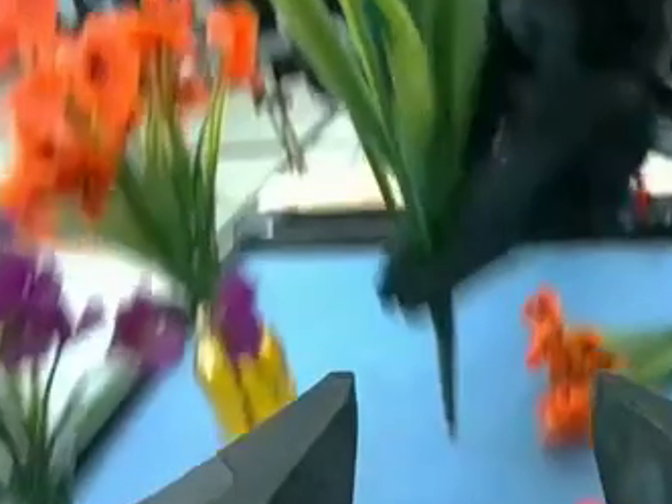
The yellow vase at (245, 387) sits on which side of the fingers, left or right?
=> It's left for the yellow vase at (245, 387).
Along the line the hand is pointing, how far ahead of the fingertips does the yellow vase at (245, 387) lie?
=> 30.4cm along the approach axis.
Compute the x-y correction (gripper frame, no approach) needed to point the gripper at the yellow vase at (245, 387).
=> The gripper should go 12.9cm to the left and 16.5cm down.
